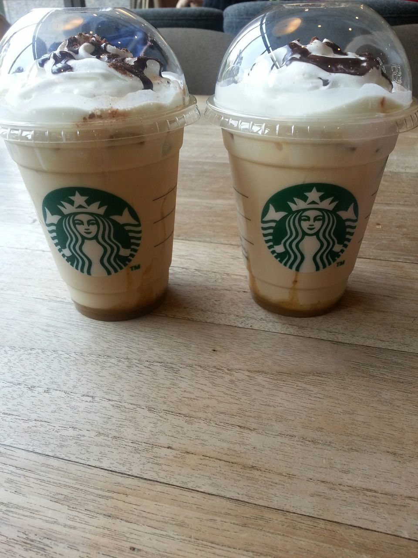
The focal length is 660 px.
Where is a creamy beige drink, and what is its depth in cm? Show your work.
Position in the image: (302, 215)
Endpoints: (288, 312), (316, 143)
Size in the image = sqrt((316 - 288)**2 + (312 - 143)**2) = 171 px
Physical size ~ 9.2 cm
Depth = focal length * physical size / size in the image = 660 * 9.2 / 171 = 35.5 cm
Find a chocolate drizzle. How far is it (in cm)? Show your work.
Position in the image: (102, 55)
Endpoints: (38, 59), (161, 69)
Size in the image = sqrt((161 - 38)**2 + (69 - 59)**2) = 123 px
Physical size ~ 6.3 cm
Depth = focal length * physical size / size in the image = 660 * 6.3 / 123 = 33.8 cm
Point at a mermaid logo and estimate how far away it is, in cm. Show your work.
Position in the image: (92, 229)
Endpoints: (45, 197), (133, 256)
Size in the image = sqrt((133 - 45)**2 + (256 - 197)**2) = 106 px
Physical size ~ 5.7 cm
Depth = focal length * physical size / size in the image = 660 * 5.7 / 106 = 35.5 cm
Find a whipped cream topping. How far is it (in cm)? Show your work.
Position in the image: (311, 83)
Endpoints: (216, 87), (408, 92)
Size in the image = sqrt((408 - 216)**2 + (92 - 87)**2) = 192 px
Physical size ~ 9.5 cm
Depth = focal length * physical size / size in the image = 660 * 9.5 / 192 = 32.7 cm
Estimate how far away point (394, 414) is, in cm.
32.1
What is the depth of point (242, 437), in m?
0.313
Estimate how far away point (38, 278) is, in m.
0.430
